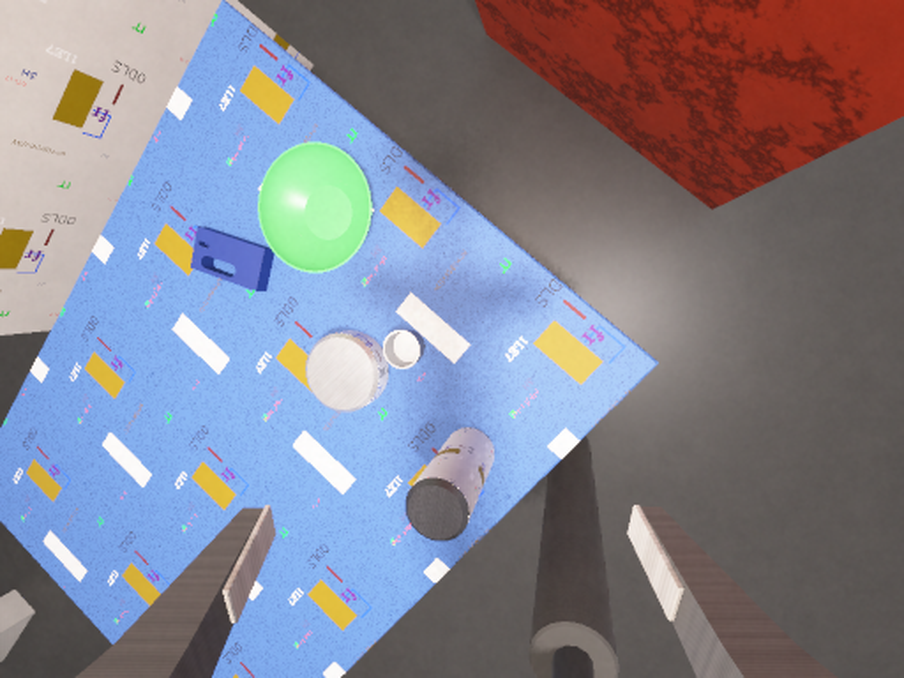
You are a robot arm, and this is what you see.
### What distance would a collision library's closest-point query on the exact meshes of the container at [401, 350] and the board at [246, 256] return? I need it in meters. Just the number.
0.164

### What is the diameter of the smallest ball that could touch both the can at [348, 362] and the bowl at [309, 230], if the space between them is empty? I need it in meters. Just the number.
0.064

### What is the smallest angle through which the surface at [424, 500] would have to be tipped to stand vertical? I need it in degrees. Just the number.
90

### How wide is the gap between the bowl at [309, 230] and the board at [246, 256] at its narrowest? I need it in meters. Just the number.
0.019

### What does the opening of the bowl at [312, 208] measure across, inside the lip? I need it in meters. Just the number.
0.124

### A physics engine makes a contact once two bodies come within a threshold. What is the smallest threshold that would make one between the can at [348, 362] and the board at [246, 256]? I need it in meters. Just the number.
0.096

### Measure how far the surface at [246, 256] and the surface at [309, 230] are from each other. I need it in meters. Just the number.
0.078

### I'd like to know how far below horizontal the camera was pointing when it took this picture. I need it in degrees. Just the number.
74

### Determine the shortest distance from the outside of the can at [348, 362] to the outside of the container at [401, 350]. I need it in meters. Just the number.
0.008

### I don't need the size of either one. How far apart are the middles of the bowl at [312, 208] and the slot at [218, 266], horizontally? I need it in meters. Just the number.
0.143

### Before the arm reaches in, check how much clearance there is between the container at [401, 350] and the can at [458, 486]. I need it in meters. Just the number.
0.083

